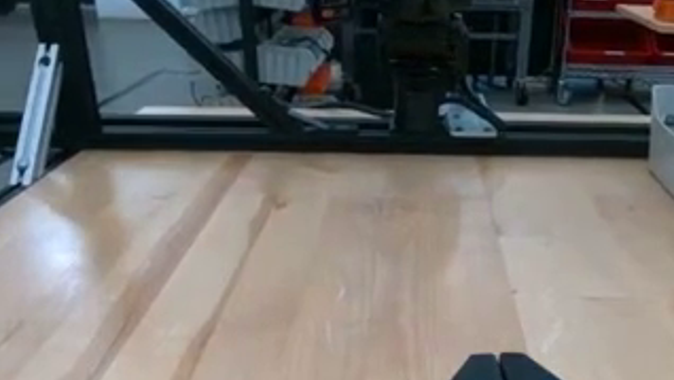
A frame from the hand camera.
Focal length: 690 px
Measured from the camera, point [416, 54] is 0.70 meters away.
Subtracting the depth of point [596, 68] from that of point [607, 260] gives -3.91 meters.
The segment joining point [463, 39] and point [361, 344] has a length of 0.40 meters.
